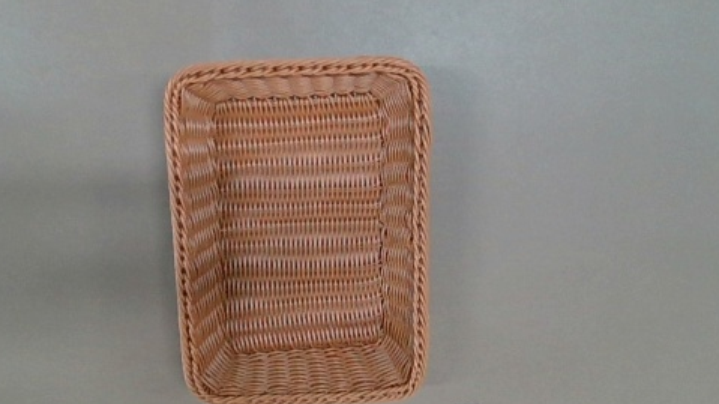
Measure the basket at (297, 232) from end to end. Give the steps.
Physical size ≈ 33.9 cm
Opposite edges: (296, 62), (305, 403)
Size in the image = √((305 - 296)² + (403 - 62)²) = 341 px
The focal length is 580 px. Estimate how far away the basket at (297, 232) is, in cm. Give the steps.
Depth = focal length · physical size / size in the image = 580 · 33.9 / 341 = 57.7 cm
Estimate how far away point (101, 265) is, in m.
0.627
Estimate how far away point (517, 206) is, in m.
0.611
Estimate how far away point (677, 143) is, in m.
0.597
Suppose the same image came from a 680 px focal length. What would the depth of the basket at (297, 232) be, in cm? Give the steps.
Depth = focal length · physical size / size in the image = 680 · 33.9 / 341 = 67.6 cm
